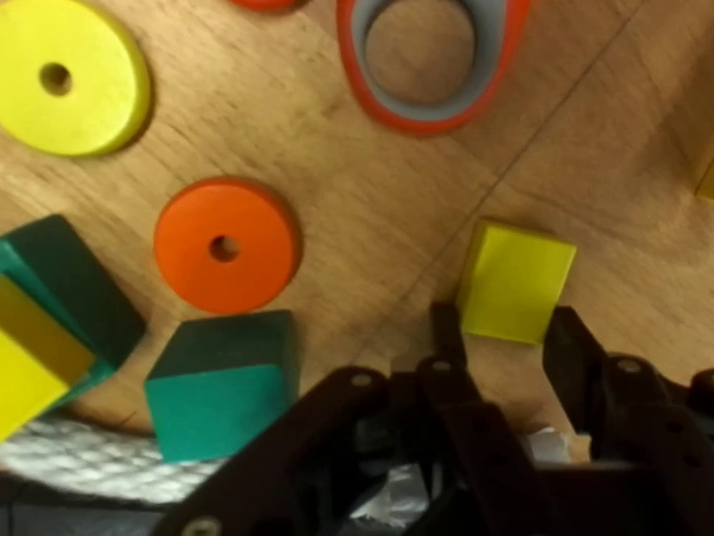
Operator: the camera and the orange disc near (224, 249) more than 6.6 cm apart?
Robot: yep
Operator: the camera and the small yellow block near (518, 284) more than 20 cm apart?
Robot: nope
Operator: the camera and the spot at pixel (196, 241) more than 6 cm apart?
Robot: yep
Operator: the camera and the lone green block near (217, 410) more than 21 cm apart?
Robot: nope
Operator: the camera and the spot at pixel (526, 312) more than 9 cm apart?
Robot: yep
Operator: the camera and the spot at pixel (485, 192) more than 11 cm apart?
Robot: yep
